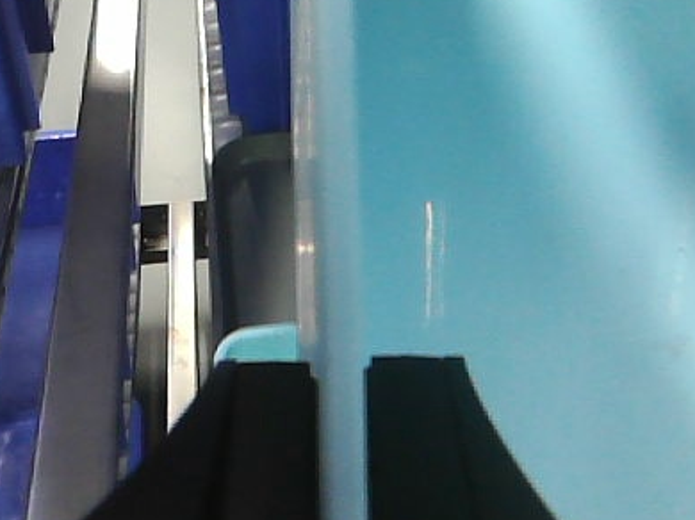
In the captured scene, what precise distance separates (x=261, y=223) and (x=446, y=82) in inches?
11.52

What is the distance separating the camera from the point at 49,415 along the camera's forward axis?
0.42m

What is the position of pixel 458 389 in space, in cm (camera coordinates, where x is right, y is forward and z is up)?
(1.3, 10.3, -1.5)

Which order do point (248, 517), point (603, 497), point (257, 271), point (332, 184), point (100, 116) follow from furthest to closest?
point (100, 116) → point (257, 271) → point (603, 497) → point (332, 184) → point (248, 517)

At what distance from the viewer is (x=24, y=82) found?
1.705 feet

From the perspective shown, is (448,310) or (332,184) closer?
(332,184)

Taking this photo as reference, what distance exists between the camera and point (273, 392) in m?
0.10

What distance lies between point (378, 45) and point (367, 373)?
0.419 ft

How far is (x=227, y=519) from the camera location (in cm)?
8.7

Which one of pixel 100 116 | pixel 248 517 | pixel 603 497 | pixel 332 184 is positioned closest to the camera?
pixel 248 517

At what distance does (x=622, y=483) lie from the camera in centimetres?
19.7

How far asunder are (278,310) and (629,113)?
1.007ft

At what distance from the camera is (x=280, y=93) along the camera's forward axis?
21.49 inches

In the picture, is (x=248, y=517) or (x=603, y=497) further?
(x=603, y=497)

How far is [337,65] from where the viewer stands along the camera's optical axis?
0.11 metres

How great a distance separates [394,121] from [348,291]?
10.5 centimetres

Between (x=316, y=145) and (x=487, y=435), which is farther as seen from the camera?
(x=316, y=145)

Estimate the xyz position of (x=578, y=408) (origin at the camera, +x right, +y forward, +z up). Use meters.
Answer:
(0.050, 0.199, -0.032)

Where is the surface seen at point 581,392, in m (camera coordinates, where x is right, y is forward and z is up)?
(0.051, 0.200, -0.029)

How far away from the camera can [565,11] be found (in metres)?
0.22

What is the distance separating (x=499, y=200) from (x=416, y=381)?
11.2cm

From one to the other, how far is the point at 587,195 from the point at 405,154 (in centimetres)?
4.4

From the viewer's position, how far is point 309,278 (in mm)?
122
